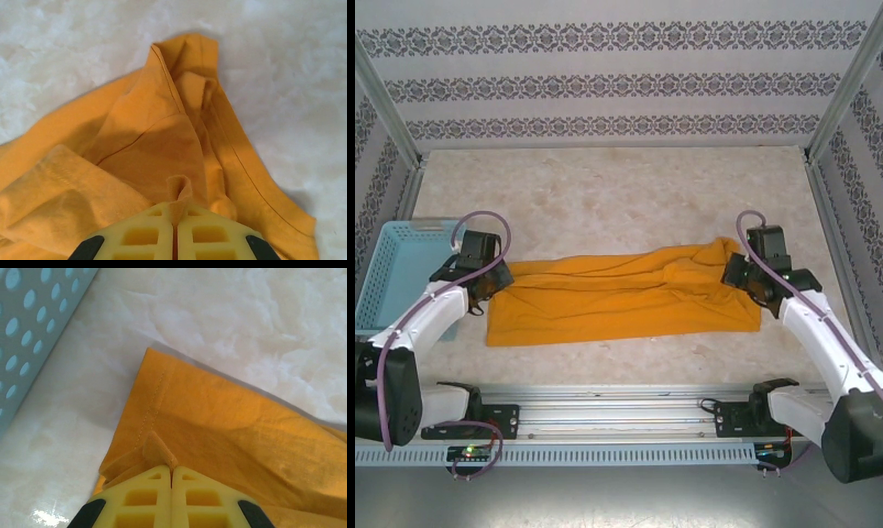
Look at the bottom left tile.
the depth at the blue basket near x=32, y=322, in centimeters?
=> approx. 10.6 centimeters
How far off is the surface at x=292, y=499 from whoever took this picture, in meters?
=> approx. 0.174 meters
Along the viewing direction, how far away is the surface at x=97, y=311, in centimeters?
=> approx. 15.5 centimeters
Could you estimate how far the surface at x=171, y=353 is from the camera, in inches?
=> approx. 6.4 inches
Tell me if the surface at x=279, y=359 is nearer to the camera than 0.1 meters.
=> nope
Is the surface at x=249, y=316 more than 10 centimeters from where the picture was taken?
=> yep
